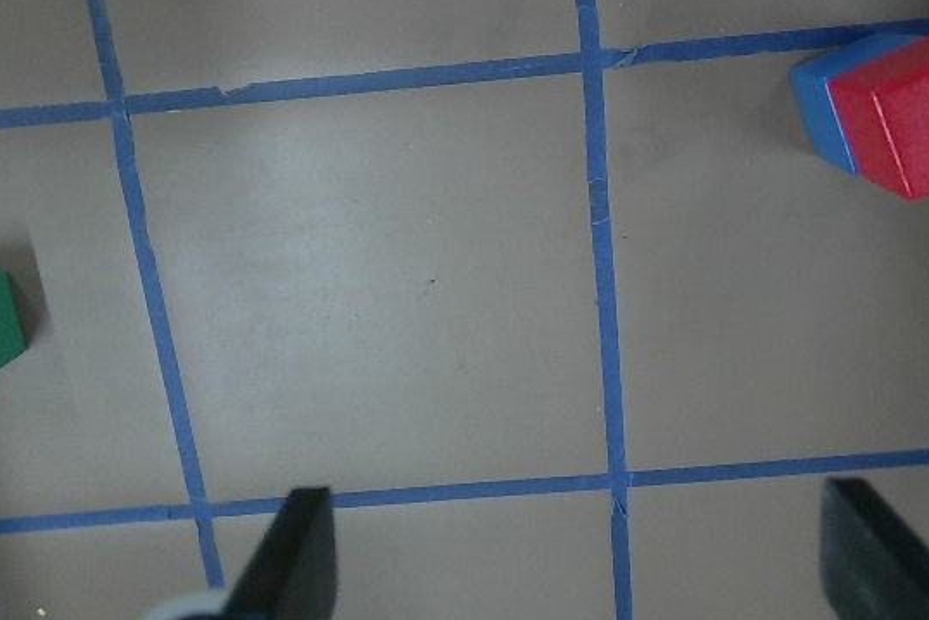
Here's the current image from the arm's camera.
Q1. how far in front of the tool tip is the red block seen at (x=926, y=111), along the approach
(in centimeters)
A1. ~16.6 centimeters

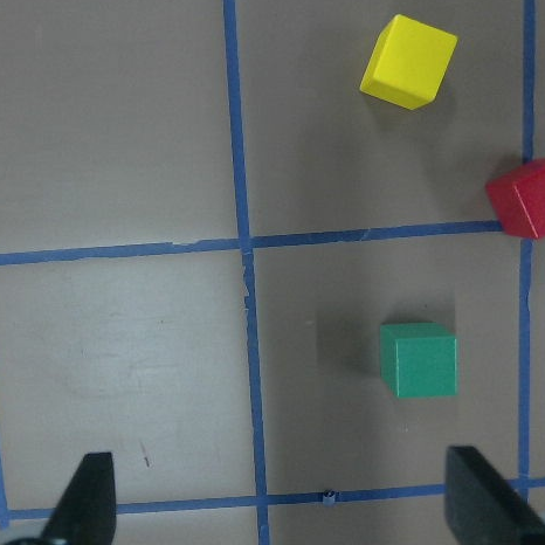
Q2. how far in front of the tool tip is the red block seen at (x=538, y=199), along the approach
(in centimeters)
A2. ~26.5 centimeters

